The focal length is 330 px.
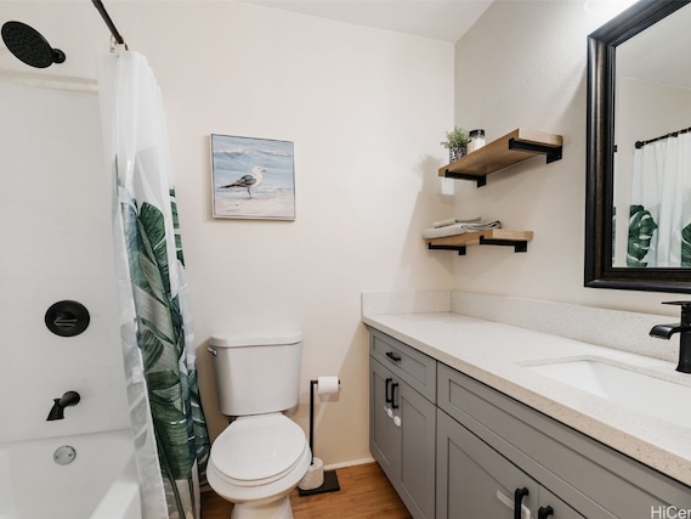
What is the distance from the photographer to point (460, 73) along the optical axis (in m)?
1.99

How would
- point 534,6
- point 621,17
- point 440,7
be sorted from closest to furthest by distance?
point 621,17, point 534,6, point 440,7

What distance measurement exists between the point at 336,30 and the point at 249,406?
2064 millimetres

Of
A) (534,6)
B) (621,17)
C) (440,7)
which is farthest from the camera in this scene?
(440,7)

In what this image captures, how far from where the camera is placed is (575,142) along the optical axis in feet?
4.14

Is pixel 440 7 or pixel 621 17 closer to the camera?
pixel 621 17

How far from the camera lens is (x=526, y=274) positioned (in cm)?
150

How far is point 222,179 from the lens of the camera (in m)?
1.74

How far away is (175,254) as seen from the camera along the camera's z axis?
1437 millimetres

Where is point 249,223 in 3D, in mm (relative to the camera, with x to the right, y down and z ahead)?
(-503, -193, 1790)

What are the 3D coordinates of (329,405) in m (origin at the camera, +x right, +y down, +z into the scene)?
(-0.08, 0.84, 1.91)

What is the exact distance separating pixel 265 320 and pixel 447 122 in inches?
63.7

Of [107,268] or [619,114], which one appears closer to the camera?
[619,114]

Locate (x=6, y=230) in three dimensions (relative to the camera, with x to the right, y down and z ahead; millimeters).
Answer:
(-1472, -127, 1528)

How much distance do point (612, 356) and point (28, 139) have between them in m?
2.46

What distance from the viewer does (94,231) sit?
161 cm

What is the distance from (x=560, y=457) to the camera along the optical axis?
682mm

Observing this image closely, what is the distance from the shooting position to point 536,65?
1.44 meters

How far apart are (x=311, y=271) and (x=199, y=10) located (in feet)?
4.74

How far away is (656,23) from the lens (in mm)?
994

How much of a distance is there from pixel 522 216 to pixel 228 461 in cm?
160

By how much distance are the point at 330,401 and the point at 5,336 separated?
1530 mm
